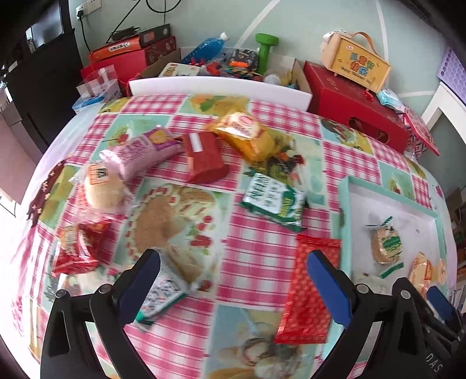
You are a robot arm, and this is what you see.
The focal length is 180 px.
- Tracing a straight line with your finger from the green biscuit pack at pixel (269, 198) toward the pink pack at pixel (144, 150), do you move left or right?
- Left.
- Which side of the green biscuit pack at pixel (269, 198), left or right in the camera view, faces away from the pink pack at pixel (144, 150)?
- Right.
